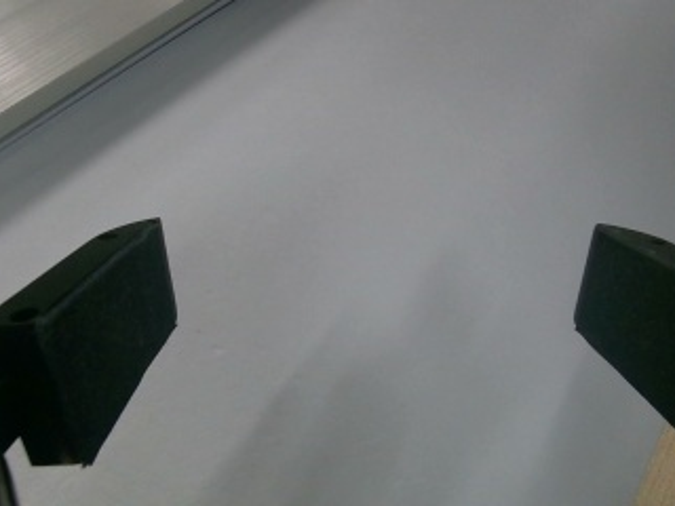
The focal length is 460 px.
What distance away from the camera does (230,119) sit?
8.28 inches

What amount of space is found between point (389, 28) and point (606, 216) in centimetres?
14.8

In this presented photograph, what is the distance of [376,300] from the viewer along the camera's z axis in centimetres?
15.8

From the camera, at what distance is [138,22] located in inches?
9.04

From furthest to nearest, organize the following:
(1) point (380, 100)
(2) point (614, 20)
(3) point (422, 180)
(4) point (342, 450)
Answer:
1. (2) point (614, 20)
2. (1) point (380, 100)
3. (3) point (422, 180)
4. (4) point (342, 450)

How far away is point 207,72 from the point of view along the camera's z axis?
23.0cm

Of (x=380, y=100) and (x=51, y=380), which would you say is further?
(x=380, y=100)

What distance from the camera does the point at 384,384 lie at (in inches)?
5.58

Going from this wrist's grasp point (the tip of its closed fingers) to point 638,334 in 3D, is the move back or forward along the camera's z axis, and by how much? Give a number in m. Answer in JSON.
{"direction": "back", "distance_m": 0.033}

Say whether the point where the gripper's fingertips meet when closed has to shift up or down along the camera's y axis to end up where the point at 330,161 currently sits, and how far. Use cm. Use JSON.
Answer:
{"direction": "up", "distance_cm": 4.1}

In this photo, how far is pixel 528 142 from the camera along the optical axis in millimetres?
196

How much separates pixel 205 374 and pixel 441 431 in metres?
0.075

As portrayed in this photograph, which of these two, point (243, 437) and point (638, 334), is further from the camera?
point (243, 437)

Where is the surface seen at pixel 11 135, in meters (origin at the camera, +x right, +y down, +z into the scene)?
(-0.144, -0.052, 0.203)

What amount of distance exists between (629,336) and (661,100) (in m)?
0.182

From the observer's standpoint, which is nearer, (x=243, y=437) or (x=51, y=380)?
(x=51, y=380)

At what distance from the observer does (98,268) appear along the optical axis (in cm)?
7.8

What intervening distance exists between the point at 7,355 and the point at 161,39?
220mm

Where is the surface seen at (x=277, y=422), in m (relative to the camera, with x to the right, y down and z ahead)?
(-0.018, 0.051, 0.137)

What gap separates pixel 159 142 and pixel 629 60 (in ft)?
0.754

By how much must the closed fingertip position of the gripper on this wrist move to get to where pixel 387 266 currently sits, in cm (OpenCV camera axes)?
(0.6, 0.3, 5.3)

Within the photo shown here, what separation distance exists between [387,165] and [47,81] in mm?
157

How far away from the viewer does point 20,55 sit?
21.9cm

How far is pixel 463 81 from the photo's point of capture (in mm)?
219

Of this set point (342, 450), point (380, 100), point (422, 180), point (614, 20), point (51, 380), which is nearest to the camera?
point (51, 380)

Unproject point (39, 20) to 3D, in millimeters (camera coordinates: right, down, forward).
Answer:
(-153, -120, 236)

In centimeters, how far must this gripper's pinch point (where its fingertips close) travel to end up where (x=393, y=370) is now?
4.8
